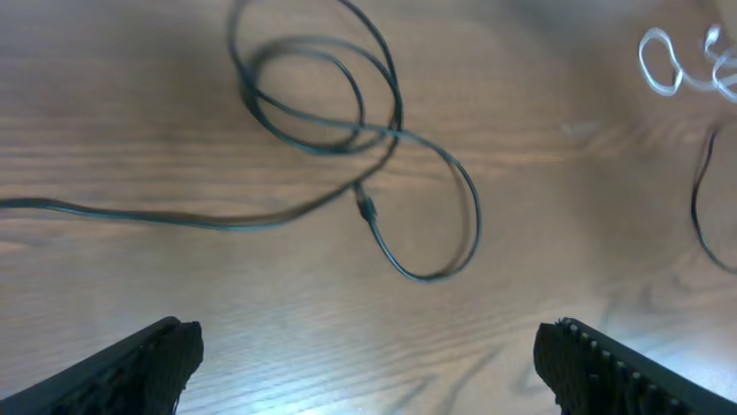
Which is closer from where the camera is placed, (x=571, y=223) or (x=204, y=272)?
(x=204, y=272)

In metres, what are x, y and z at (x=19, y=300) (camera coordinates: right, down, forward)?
(-0.234, 0.061, 0.246)

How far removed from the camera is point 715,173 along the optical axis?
608 mm

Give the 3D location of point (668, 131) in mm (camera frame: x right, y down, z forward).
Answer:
(465, -119, 579)

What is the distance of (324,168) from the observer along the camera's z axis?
0.347m

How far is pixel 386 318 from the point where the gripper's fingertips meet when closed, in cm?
25.8

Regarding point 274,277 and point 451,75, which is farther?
point 451,75

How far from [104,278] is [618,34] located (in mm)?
729

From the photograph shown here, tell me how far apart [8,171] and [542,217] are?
0.493 metres

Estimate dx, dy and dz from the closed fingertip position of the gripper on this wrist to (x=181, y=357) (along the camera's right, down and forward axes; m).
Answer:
(-0.042, 0.000, -0.011)

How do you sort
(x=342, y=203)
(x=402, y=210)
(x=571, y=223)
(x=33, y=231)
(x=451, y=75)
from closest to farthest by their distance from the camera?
(x=33, y=231)
(x=342, y=203)
(x=402, y=210)
(x=451, y=75)
(x=571, y=223)

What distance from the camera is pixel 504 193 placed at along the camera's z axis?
0.426m

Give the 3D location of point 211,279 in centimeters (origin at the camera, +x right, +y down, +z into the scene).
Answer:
(-12.6, 5.6, 29.3)

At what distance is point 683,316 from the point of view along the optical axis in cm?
50.9

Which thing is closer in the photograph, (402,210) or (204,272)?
(204,272)

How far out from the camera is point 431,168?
1.289 feet

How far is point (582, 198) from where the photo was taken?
474 millimetres

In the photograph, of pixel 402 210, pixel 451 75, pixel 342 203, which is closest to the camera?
pixel 342 203

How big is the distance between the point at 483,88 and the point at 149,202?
0.369 metres

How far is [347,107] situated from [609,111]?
1.316 ft

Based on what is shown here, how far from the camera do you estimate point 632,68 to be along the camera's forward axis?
57.3 centimetres

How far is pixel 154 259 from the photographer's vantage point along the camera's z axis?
0.280 m

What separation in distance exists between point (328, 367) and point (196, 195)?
0.588 feet

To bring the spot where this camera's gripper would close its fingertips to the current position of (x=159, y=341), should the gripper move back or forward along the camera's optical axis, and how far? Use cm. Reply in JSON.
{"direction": "back", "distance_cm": 1.7}

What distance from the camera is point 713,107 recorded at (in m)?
0.647

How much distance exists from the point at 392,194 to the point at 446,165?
0.075m

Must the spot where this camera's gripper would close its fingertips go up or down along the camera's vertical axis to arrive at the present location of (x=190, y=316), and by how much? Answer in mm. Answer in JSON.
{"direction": "down", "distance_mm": 49}
